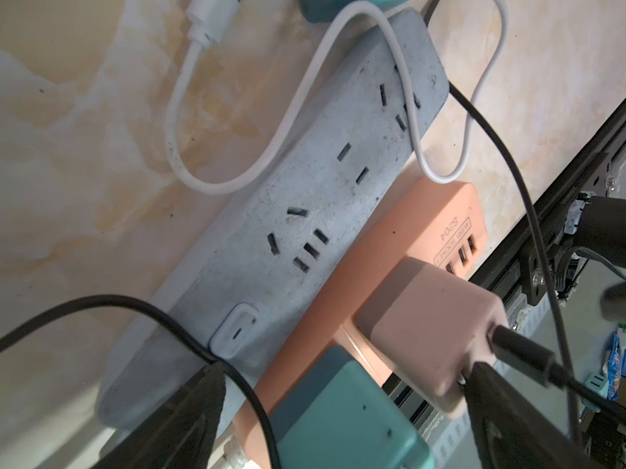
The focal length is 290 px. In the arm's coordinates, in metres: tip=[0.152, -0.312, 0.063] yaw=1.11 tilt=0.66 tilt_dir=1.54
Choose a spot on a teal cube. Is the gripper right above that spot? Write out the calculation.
Teal cube: pixel (350, 416)
Going straight down, the gripper lands at: (299, 340)
Error right in the picture ≈ 0.000 m
Error up in the picture ≈ -0.008 m
Picture right, in the arm's axes = (cos(yaw), sin(yaw)) = (cos(1.11), sin(1.11)) = (0.445, 0.896)
Picture up, in the arm's axes = (-sin(yaw), cos(yaw)) = (-0.896, 0.445)
Move = error right × picture right + error up × picture up = 0.000 × (0.445, 0.896) + (-0.008) × (-0.896, 0.445) = (0.007, -0.004) m
Target = tip + move = (0.152, -0.312) + (0.007, -0.004) = (0.159, -0.316) m
Length of the move = √(0.007² + (-0.004)²) = 0.008 m
Lined up (within 0.02 m)? 0.008 < 0.02, so yes
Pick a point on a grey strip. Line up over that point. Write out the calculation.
Grey strip: pixel (328, 195)
Going straight down, the gripper lands at: (299, 340)
Error right in the picture ≈ 0.011 m
Error up in the picture ≈ 0.056 m
Picture right, in the arm's axes = (cos(yaw), sin(yaw)) = (cos(1.11), sin(1.11)) = (0.445, 0.896)
Picture up, in the arm's axes = (-sin(yaw), cos(yaw)) = (-0.896, 0.445)
Move = error right × picture right + error up × picture up = 0.011 × (0.445, 0.896) + 0.056 × (-0.896, 0.445) = (-0.045, 0.035) m
Target = tip + move = (0.152, -0.312) + (-0.045, 0.035) = (0.107, -0.277) m
Length of the move = √((-0.045)² + 0.035²) = 0.057 m
Lined up already (within 0.02 m)? 0.057 ≥ 0.02, so no
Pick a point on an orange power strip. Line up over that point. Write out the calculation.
Orange power strip: pixel (424, 238)
Going straight down, the gripper lands at: (299, 340)
Error right in the picture ≈ 0.067 m
Error up in the picture ≈ 0.032 m
Picture right, in the arm's axes = (cos(yaw), sin(yaw)) = (cos(1.11), sin(1.11)) = (0.445, 0.896)
Picture up, in the arm's axes = (-sin(yaw), cos(yaw)) = (-0.896, 0.445)
Move = error right × picture right + error up × picture up = 0.067 × (0.445, 0.896) + 0.032 × (-0.896, 0.445) = (0.001, 0.074) m
Target = tip + move = (0.152, -0.312) + (0.001, 0.074) = (0.153, -0.238) m
Length of the move = √(0.001² + 0.074²) = 0.074 m
Lined up already (within 0.02 m)? 0.074 ≥ 0.02, so no
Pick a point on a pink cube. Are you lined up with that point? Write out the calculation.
Pink cube: pixel (429, 328)
Going straight down, the gripper lands at: (299, 340)
Error right in the picture ≈ 0.033 m
Error up in the picture ≈ 0.012 m
Picture right, in the arm's axes = (cos(yaw), sin(yaw)) = (cos(1.11), sin(1.11)) = (0.445, 0.896)
Picture up, in the arm's axes = (-sin(yaw), cos(yaw)) = (-0.896, 0.445)
Move = error right × picture right + error up × picture up = 0.033 × (0.445, 0.896) + 0.012 × (-0.896, 0.445) = (0.004, 0.035) m
Target = tip + move = (0.152, -0.312) + (0.004, 0.035) = (0.156, -0.277) m
Length of the move = √(0.004² + 0.035²) = 0.035 m
Lined up (within 0.02 m)? 0.035 ≥ 0.02, so no
